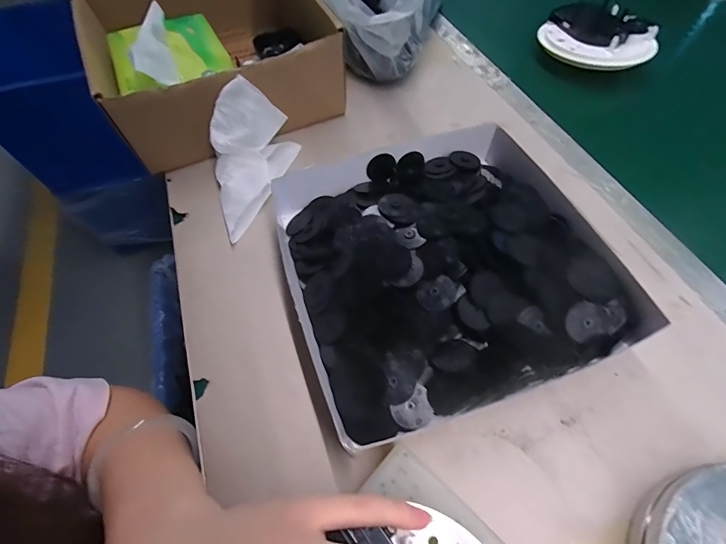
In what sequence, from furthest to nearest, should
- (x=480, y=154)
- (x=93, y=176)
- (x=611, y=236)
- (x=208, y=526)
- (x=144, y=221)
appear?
(x=144, y=221) > (x=93, y=176) > (x=480, y=154) > (x=611, y=236) > (x=208, y=526)

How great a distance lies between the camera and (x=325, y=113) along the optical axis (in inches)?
15.02

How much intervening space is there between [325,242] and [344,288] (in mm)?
46

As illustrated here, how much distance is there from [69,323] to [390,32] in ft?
5.878

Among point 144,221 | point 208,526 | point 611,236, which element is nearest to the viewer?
point 208,526

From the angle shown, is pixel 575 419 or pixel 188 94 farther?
pixel 188 94

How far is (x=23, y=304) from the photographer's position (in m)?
1.454

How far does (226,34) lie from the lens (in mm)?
494

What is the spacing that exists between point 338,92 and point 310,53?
2.39 inches

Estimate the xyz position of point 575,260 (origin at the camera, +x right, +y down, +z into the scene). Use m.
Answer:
(0.147, -0.008, 0.253)

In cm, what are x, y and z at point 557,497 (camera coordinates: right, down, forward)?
(11.1, 12.9, 20.9)

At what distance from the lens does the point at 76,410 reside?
25.2 centimetres

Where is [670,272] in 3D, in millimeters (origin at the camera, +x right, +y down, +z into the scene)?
(235, 1, 280)

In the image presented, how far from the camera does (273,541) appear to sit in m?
0.138

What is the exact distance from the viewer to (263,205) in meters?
0.321

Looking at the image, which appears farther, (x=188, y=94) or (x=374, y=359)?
(x=188, y=94)

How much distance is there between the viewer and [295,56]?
0.301 m

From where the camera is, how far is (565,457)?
0.219 metres

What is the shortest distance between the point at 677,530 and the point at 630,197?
9.87 inches

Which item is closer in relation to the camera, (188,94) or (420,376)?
(420,376)

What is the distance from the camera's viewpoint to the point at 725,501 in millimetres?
193

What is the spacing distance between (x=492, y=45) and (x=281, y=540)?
840mm

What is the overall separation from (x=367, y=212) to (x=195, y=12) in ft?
1.062
